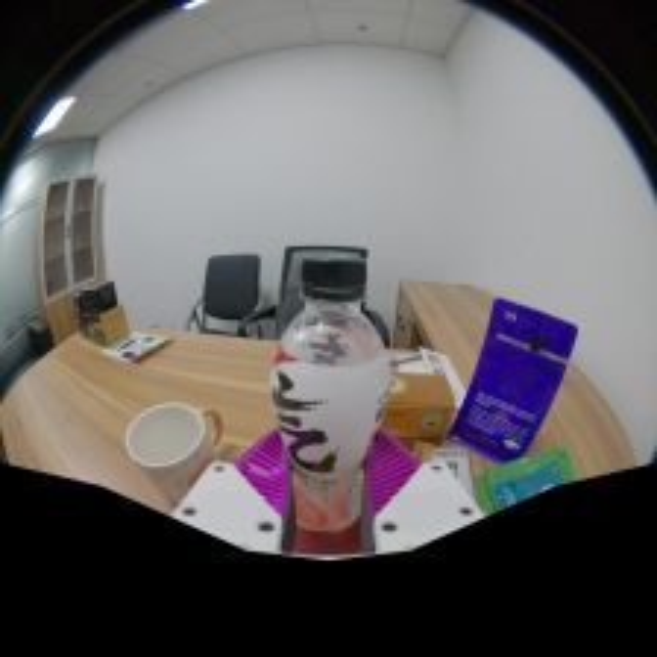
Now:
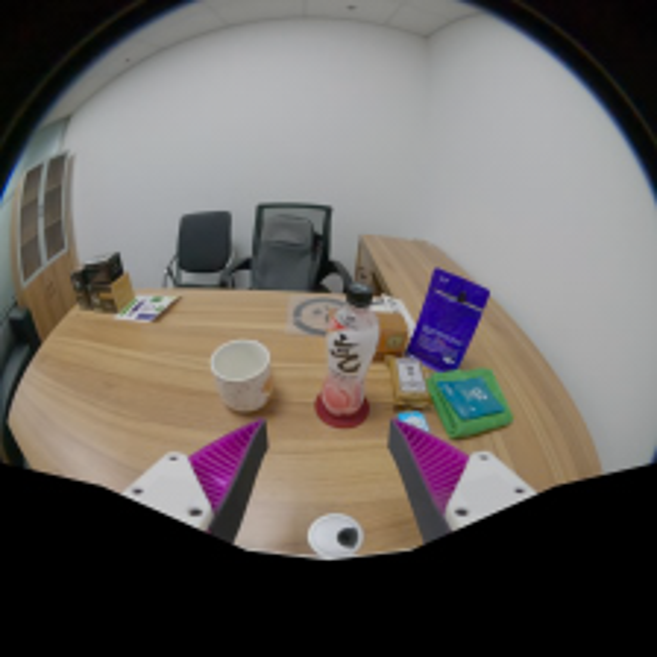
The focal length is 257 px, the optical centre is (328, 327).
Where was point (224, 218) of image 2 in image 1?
[253, 262]
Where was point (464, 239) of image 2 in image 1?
[516, 277]
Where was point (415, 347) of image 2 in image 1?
[462, 427]
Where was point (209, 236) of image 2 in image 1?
[237, 280]
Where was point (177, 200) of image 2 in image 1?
[206, 241]
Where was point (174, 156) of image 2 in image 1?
[202, 194]
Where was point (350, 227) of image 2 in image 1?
[390, 274]
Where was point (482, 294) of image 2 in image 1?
[569, 335]
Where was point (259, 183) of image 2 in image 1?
[290, 225]
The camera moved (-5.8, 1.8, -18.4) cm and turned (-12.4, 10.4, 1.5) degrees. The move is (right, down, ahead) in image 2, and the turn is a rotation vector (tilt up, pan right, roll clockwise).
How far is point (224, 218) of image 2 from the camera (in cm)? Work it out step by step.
In image 1: (253, 262)
Lens distortion: too large to triangulate
Depth by eye: about 137.9 cm
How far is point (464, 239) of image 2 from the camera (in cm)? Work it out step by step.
In image 1: (516, 277)
Lens distortion: too large to triangulate
Depth by eye: about 108.2 cm
